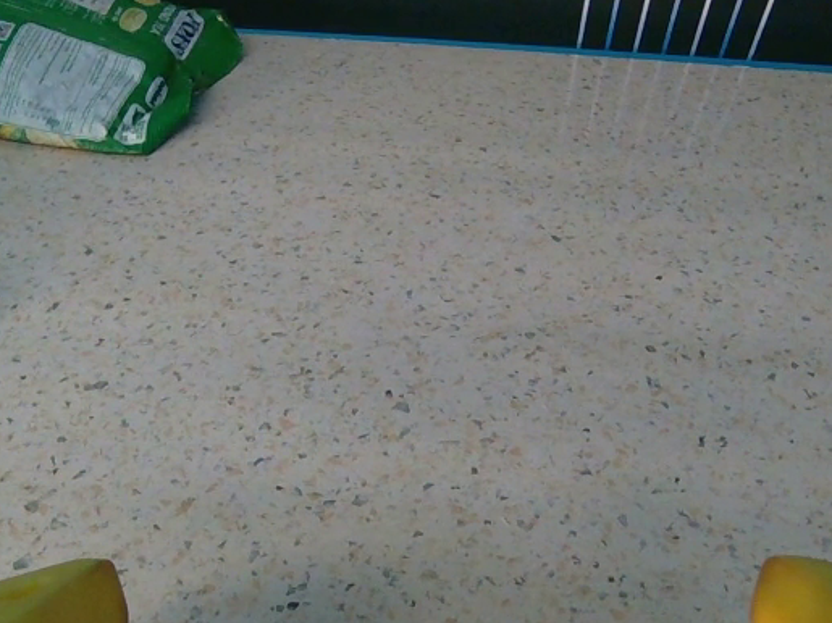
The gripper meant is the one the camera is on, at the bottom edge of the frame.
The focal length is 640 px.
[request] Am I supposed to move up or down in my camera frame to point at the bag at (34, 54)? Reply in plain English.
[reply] Nudge it up.
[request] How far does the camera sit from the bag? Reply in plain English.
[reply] Estimated at 0.304 m.
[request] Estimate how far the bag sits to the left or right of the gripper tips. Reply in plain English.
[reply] About 0.193 m to the left, I think.
